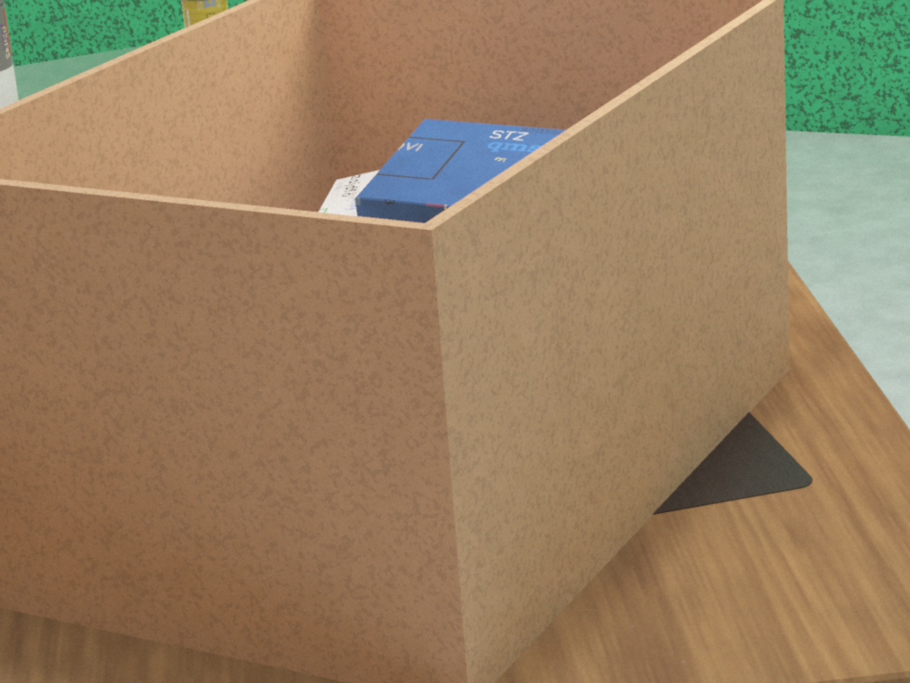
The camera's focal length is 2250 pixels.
**how far away is the spot at [229, 4] from the camera in this shot
Measure in inches.**
184.9 in

**how far away is the spot at [498, 1] from the camera in this shot
Measure in inches.**
50.9 in

**how far away is the spot at [712, 378] from the camera in this shot
Measure in inches.**
46.8 in

**how far away is the spot at [520, 576] from the camera in this shot
Measure in inches.**
39.6 in

**how far away is the spot at [616, 352] from the camera in this shot
Measure in inches.**
42.2 in

**how far away is the spot at [408, 68] from the camera in this shot
Measure in inches.**
52.7 in

**What's the distance from my viewpoint to the spot at [397, 544]? Measure in inches.**
37.8 in

